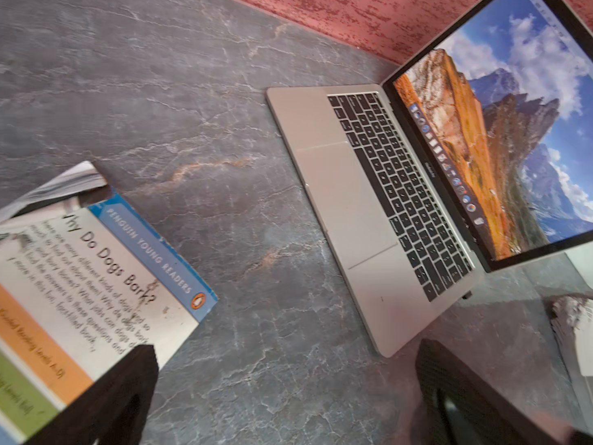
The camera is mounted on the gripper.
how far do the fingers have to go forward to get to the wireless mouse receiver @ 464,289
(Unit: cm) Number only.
19.3
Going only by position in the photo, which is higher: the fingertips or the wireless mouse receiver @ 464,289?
the wireless mouse receiver @ 464,289
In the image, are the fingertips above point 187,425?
yes
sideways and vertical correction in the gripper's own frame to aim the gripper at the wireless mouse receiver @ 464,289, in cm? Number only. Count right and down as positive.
22.0, 15.8
